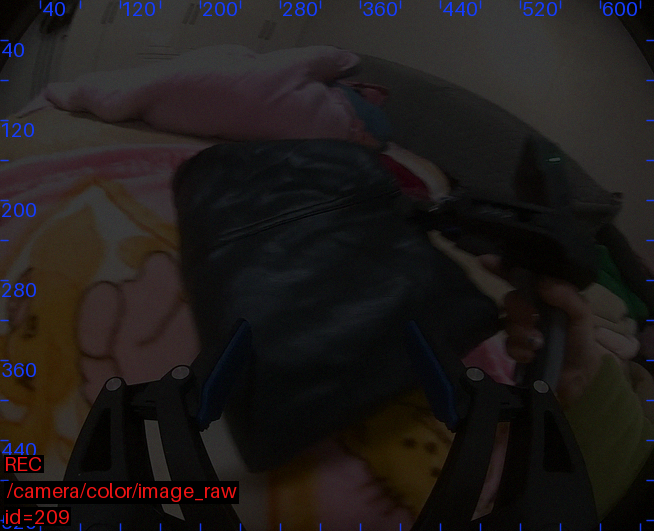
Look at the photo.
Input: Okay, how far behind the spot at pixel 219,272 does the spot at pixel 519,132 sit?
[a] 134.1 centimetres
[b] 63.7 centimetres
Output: [b] 63.7 centimetres
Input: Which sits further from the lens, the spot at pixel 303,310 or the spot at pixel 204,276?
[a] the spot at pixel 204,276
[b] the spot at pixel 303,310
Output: [a] the spot at pixel 204,276
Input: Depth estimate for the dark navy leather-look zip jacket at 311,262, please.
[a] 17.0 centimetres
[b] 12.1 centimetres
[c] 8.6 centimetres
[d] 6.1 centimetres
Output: [a] 17.0 centimetres
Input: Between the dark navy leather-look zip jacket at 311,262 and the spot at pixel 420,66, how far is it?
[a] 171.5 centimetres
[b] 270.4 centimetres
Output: [a] 171.5 centimetres
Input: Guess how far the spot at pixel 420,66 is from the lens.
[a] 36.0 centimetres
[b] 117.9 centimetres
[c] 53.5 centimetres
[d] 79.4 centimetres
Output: [b] 117.9 centimetres
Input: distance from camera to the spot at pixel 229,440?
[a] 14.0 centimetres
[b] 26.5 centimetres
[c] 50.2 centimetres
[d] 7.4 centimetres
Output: [a] 14.0 centimetres
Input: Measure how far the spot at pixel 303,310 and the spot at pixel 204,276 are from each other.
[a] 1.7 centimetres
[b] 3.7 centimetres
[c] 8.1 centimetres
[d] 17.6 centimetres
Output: [c] 8.1 centimetres
